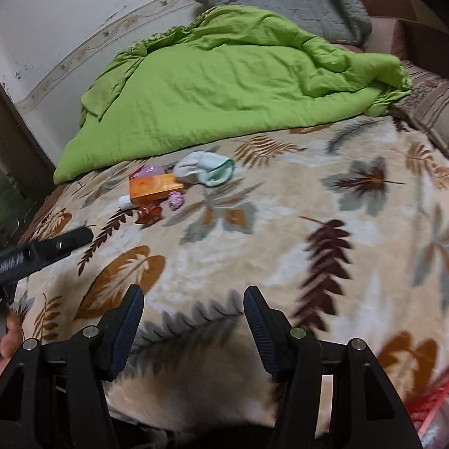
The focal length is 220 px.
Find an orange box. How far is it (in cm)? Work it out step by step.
Pixel: (144, 190)
Edge pixels: (129, 192), (183, 185)
Size in the image = √((183 - 129)² + (192 - 185)²) = 54 px
Actual size ≈ 9.9 cm
Distance = focal length · actual size / size in the image = 220 · 9.9 / 54 = 40.3 cm
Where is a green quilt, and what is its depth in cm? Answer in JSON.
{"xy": [243, 70], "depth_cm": 48.9}
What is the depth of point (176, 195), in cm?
37.2
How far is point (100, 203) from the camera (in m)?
0.472
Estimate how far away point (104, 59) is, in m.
0.709
